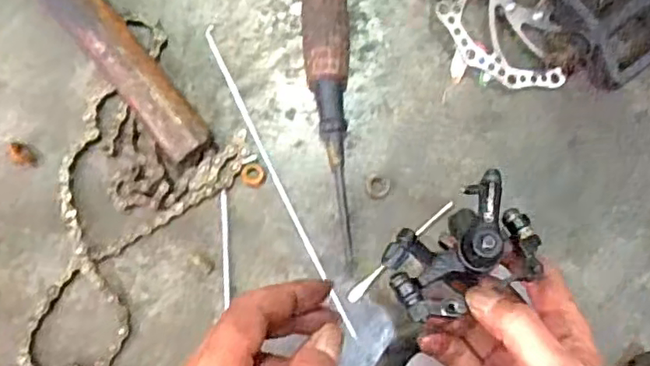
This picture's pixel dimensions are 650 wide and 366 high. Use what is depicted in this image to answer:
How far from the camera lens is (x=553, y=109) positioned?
0.462 metres

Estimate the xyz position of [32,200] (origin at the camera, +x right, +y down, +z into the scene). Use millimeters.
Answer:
(-198, 14, 453)

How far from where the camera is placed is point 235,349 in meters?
0.282

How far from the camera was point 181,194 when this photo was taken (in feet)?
1.471

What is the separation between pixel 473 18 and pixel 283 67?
14.9 centimetres

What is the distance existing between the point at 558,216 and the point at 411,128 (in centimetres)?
13.4

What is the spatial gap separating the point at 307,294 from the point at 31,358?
0.749 feet

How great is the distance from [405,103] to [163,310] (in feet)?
0.762

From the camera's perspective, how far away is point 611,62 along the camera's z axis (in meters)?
0.446

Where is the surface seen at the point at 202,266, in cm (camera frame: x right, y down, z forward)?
(-8.6, 6.1, 44.9)

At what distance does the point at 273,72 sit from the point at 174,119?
82mm

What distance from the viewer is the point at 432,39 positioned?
0.469 m

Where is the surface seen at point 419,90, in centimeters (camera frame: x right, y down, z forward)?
(7.3, -7.0, 46.8)

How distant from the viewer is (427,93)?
46.8 centimetres

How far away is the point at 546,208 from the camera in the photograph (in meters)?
0.457

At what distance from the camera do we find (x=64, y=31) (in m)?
0.457

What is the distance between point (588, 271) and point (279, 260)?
24.2 cm

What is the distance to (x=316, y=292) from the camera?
0.325 metres
